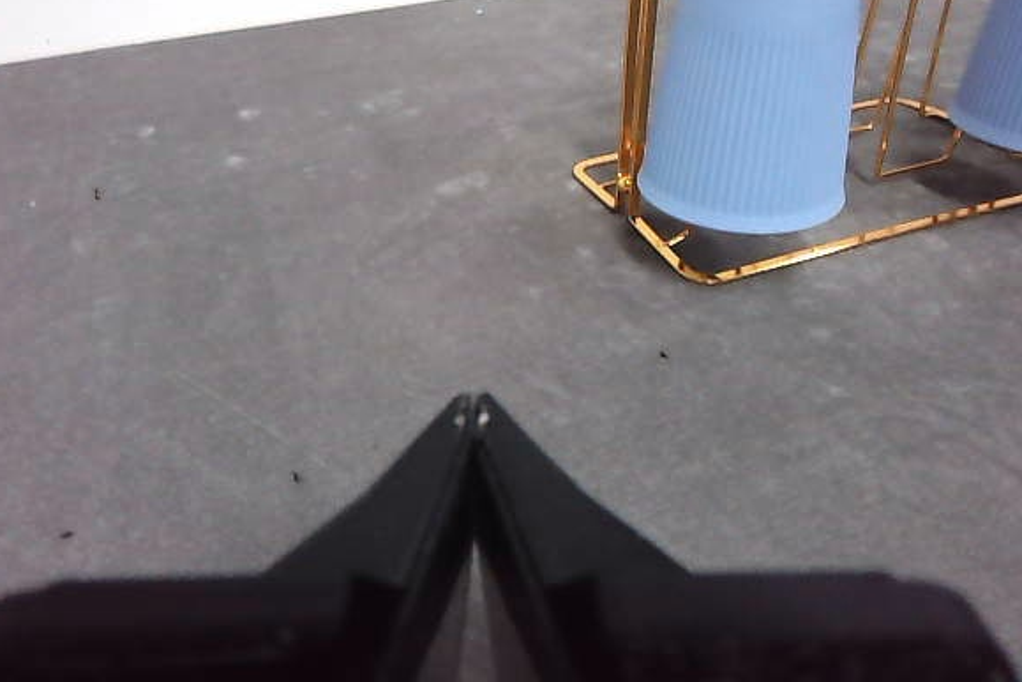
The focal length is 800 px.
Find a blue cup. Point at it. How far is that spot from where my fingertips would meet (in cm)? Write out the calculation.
Where the fingertips would meet: at (471, 420), depth ~ 13.3 cm
Blue cup: at (751, 115), depth ~ 28.9 cm
Forward = object depth - fingertip depth = 28.9 - 13.3 = 15.6 cm
Right of the fingertips ~ 10.0 cm
Down from the fingertips ~ -7.8 cm
Straight-line distance = sqrt(forward**2 + right**2 + down**2) = sqrt(15.6**2 + 10.0**2 + (-7.8)**2) = 20.1 cm
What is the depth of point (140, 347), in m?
0.334
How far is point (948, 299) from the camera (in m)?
0.339
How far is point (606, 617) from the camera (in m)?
0.054
